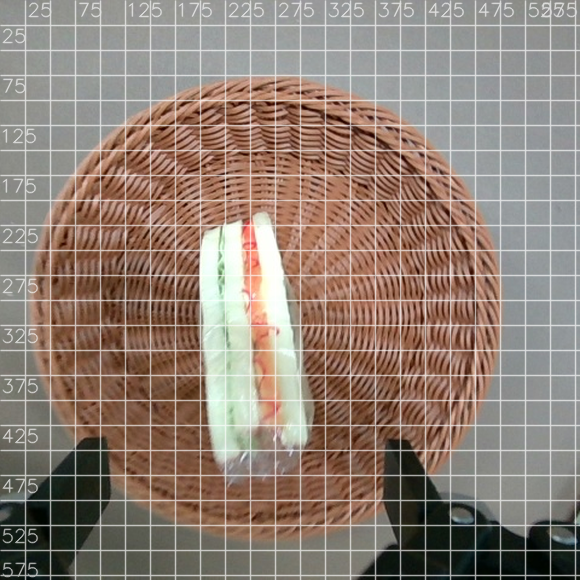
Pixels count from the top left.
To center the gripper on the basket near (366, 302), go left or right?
right
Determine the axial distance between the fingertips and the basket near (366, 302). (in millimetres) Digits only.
169
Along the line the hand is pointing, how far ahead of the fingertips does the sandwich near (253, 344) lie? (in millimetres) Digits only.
84
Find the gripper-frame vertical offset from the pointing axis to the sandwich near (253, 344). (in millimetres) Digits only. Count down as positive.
-13
